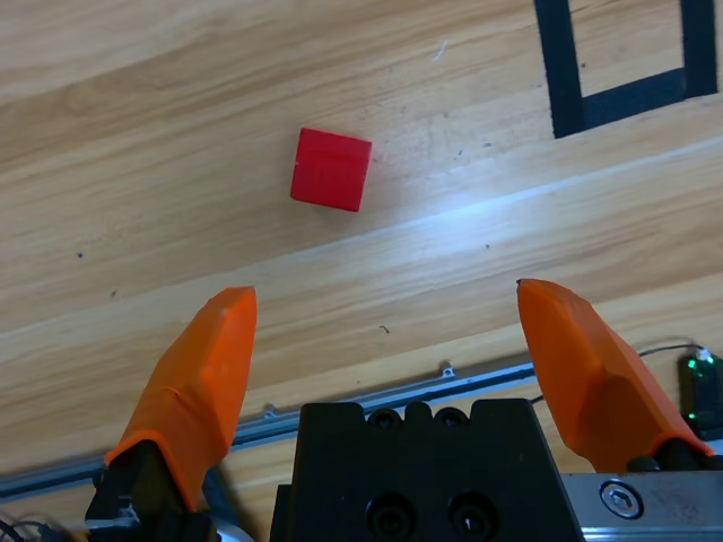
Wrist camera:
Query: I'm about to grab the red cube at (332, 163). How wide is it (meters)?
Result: Approximately 0.039 meters
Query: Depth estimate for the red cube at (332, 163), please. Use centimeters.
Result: Approximately 24.6 centimeters
